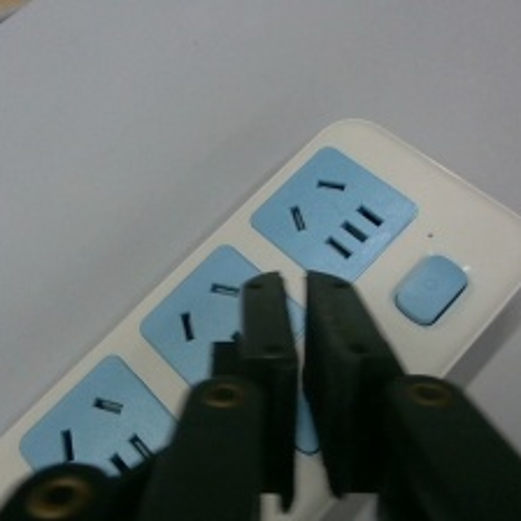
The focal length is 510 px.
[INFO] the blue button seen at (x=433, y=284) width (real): 1.3 cm.
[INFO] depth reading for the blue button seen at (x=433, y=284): 12.9 cm.
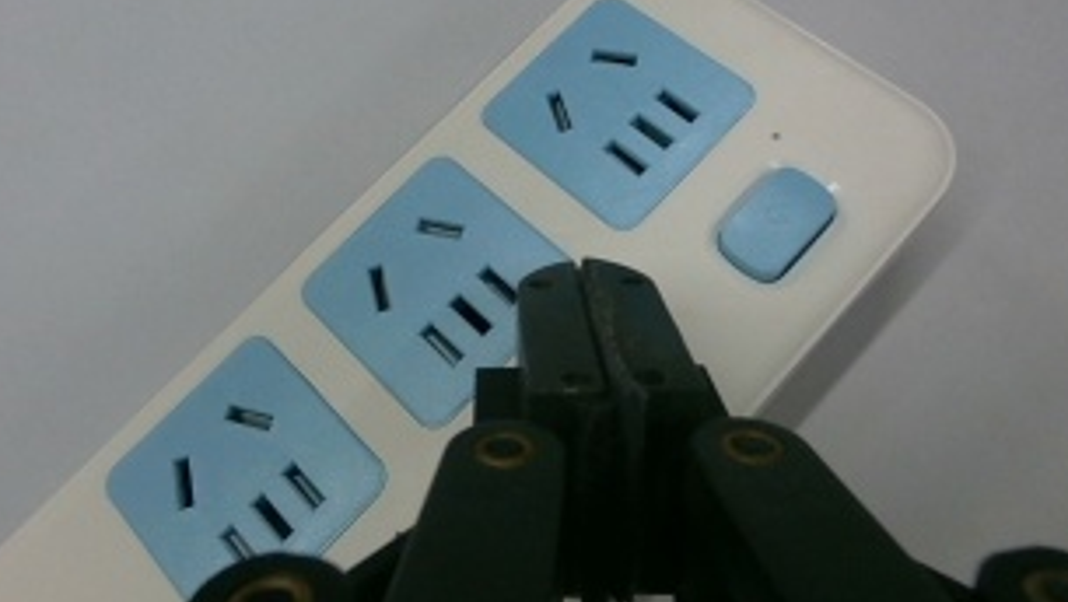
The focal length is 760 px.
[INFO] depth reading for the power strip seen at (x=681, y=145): 12.6 cm.
